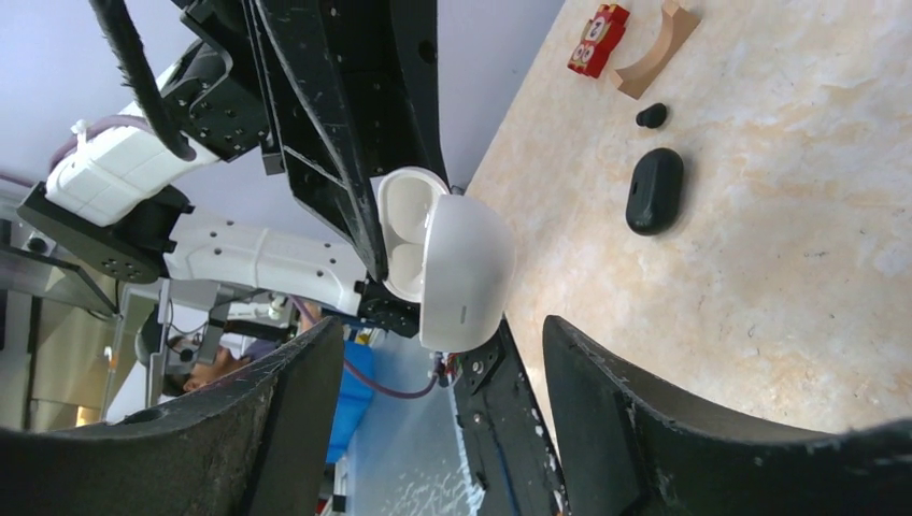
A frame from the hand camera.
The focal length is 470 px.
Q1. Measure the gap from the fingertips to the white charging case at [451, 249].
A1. about 3.2 cm

